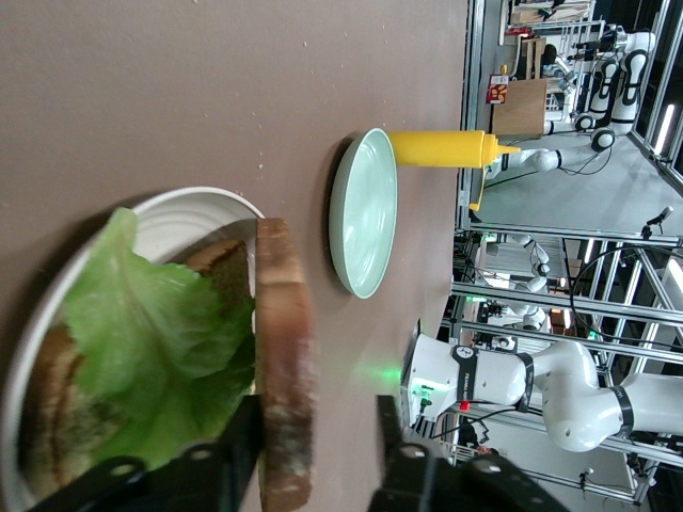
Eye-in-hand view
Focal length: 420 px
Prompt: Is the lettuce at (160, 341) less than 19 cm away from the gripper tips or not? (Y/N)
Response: Y

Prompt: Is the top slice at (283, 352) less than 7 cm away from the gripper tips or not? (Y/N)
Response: Y

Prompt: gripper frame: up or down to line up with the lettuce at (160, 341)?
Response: up

